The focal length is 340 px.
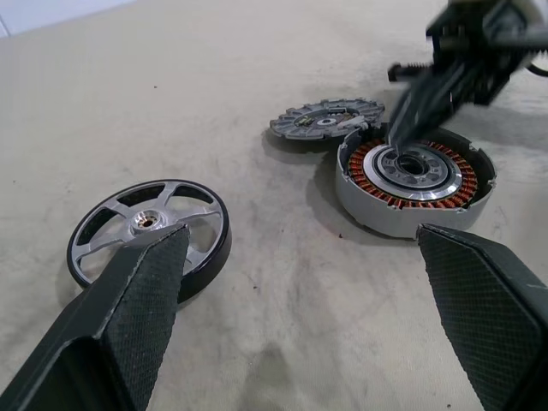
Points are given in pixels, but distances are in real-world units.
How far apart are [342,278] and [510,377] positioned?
4.53 inches

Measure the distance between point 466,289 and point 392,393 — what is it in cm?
8.0

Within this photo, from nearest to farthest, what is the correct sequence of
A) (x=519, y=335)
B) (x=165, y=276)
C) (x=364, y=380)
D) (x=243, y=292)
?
(x=519, y=335)
(x=165, y=276)
(x=364, y=380)
(x=243, y=292)

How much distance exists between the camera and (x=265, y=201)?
0.22 metres

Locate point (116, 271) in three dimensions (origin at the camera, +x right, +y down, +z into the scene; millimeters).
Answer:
(-33, 13, 69)

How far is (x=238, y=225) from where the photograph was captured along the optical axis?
20.8 centimetres

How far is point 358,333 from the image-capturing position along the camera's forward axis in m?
0.15

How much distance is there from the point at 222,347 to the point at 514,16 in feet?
0.75

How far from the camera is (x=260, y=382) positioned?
0.14m

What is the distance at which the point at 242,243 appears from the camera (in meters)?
0.20

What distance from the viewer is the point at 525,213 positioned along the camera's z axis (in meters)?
0.20

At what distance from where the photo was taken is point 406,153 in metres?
0.21

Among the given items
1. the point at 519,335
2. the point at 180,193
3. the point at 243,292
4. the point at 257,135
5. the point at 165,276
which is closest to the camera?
the point at 519,335

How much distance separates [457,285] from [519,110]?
0.29m

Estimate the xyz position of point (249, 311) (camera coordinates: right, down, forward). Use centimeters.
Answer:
(-1.2, 5.1, 16.6)

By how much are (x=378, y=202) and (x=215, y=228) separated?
0.10 m

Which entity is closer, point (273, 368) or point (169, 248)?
point (169, 248)

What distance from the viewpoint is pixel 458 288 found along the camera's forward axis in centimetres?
8.1

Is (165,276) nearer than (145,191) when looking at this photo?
Yes

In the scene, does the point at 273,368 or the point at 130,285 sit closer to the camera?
the point at 130,285

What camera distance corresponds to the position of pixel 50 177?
256 millimetres

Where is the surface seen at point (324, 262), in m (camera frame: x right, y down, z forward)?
(0.027, 0.030, 0.186)

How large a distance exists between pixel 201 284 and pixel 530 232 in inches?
7.43
